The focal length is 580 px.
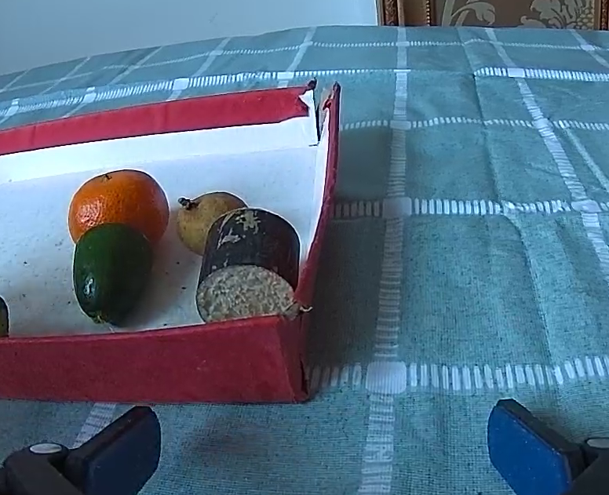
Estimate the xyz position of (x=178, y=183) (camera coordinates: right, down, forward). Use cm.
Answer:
(-6.7, -3.5, 30.8)

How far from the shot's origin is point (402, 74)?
1.442 feet

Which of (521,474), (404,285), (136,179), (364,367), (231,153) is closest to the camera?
(521,474)

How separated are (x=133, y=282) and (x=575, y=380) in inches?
6.30

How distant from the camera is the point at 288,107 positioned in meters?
0.32

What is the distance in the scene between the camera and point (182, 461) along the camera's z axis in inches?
6.37

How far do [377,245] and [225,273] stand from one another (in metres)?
0.08

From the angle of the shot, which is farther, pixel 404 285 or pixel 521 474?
pixel 404 285

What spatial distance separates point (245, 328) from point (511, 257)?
0.12 metres

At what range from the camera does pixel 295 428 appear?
16.8cm

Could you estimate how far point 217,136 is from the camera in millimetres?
327

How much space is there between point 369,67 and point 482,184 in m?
0.22

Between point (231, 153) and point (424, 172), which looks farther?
point (231, 153)

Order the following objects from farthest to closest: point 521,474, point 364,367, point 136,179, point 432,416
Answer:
point 136,179 → point 364,367 → point 432,416 → point 521,474

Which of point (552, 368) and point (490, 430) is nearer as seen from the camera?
point (490, 430)

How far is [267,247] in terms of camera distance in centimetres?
19.4

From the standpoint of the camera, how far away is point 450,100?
0.38m

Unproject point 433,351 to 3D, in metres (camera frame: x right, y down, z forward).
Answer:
(0.042, 0.034, 0.188)

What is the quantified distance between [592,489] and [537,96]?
0.36m

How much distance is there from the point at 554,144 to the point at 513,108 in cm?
6.0

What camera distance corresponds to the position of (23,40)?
0.81m

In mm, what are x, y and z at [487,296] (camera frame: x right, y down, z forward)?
(67, 18, 208)

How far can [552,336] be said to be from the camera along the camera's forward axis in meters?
0.19
